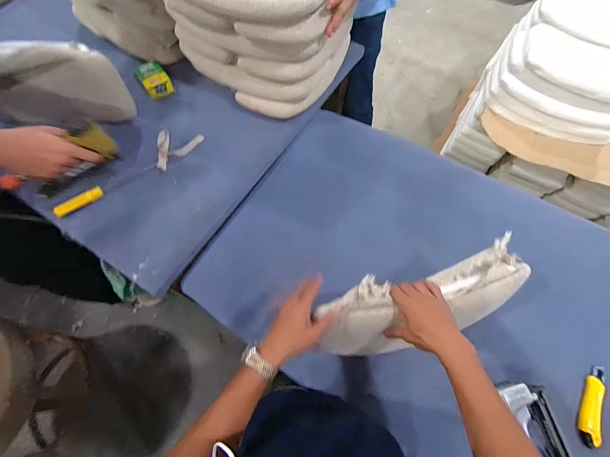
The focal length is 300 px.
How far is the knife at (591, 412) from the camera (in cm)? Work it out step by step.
Edge pixels: (594, 365), (589, 448)
Actual span across the view ~ 17.7 cm
Apparent span = sqrt((594 - 589)**2 + (448 - 365)**2) = 83 px
Depth = focal length * actual span / apparent span = 300 * 17.7 / 83 = 64.0 cm
